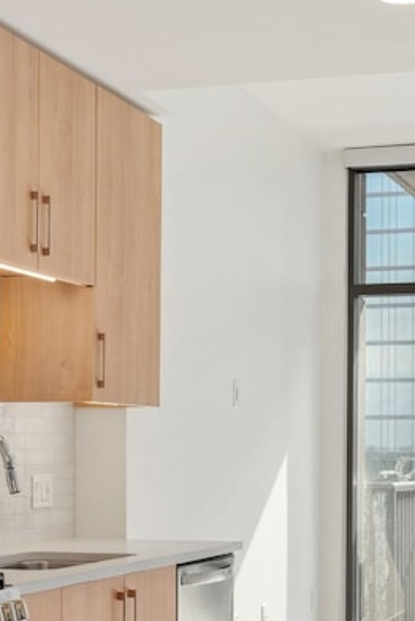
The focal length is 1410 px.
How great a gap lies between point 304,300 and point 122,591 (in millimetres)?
3549

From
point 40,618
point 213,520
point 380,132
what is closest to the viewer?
point 40,618

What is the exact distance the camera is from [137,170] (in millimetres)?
5112

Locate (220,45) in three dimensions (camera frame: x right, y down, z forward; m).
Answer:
(0.04, -0.80, 4.40)

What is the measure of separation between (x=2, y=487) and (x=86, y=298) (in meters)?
0.69

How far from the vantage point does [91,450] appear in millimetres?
5191

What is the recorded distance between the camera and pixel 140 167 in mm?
5142

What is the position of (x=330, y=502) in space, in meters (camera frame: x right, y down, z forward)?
(0.68, 1.06, 7.69)

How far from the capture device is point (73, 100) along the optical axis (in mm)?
4582

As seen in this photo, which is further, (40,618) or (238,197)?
(238,197)

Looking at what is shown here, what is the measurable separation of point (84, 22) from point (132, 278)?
1.14 meters

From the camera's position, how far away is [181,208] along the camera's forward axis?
573cm

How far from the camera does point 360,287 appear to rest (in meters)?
7.78

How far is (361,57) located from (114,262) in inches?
42.1

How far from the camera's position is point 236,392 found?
634cm

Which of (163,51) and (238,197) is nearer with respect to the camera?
(163,51)

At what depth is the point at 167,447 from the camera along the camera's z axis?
552 cm

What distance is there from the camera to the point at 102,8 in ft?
13.2

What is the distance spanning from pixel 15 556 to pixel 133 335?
3.21ft

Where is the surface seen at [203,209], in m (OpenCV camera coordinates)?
(-0.02, -0.42, 5.98)

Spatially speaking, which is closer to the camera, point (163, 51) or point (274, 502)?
point (163, 51)

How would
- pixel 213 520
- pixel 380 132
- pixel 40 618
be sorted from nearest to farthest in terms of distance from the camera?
1. pixel 40 618
2. pixel 213 520
3. pixel 380 132

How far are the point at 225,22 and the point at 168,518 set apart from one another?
213 centimetres
